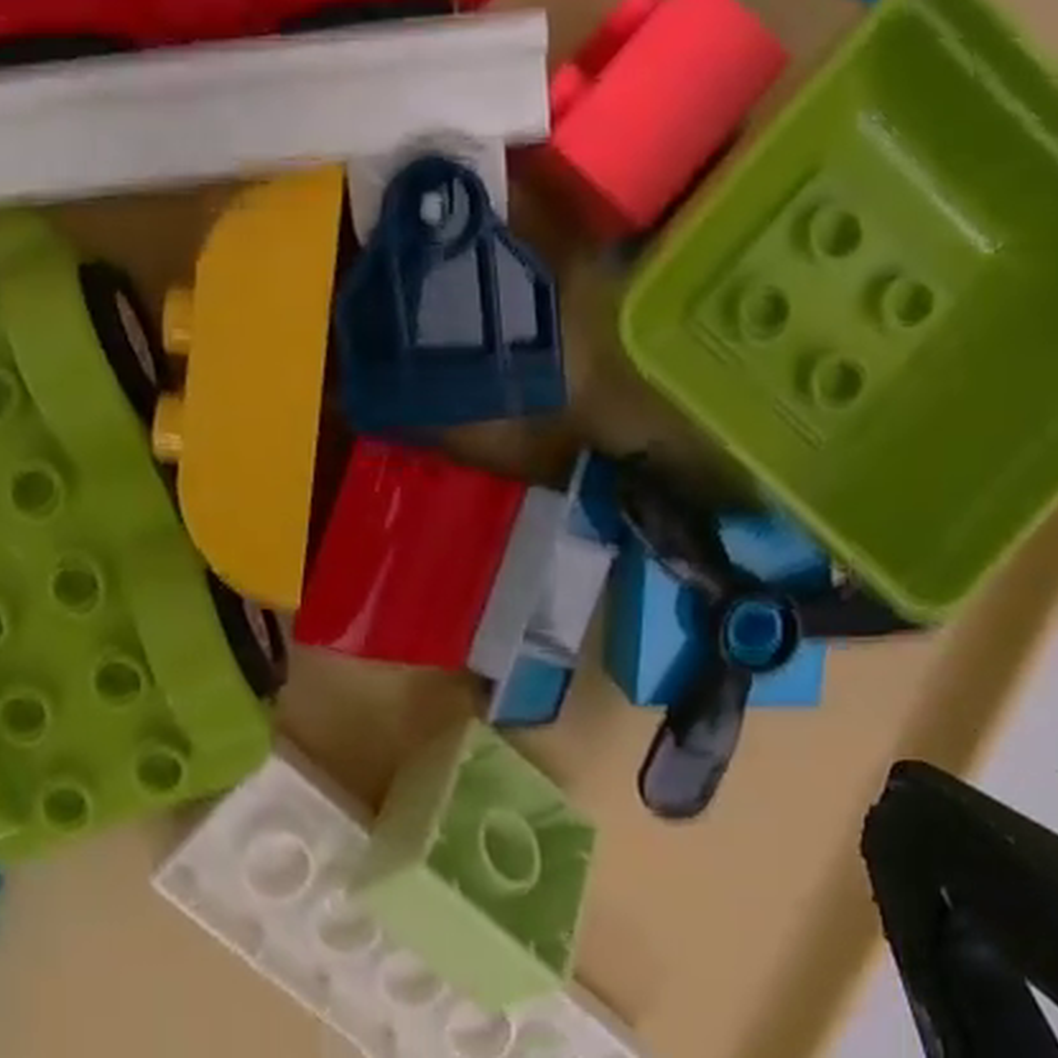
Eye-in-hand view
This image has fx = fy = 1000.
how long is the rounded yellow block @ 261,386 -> around 2.3 in
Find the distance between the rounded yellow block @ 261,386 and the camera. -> around 5.7 in
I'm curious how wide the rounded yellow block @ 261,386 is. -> around 0.8 in
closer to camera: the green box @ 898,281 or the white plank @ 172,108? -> the white plank
